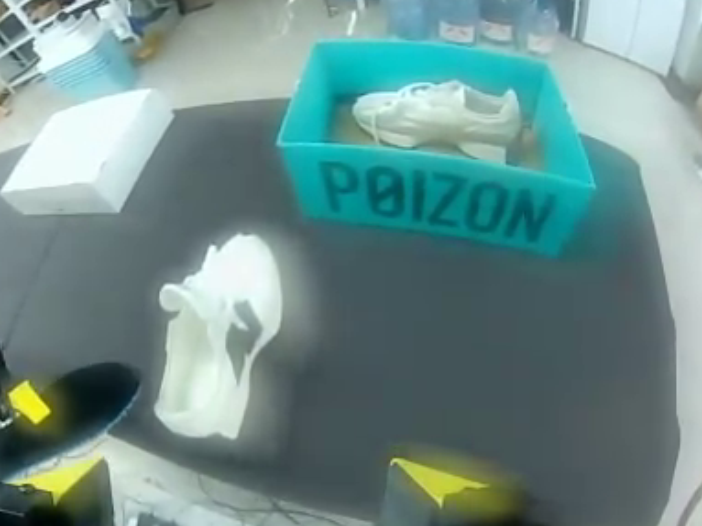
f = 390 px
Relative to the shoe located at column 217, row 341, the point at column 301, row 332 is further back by 4 inches.
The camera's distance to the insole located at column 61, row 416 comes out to 10 inches.
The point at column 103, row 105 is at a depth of 28 inches.
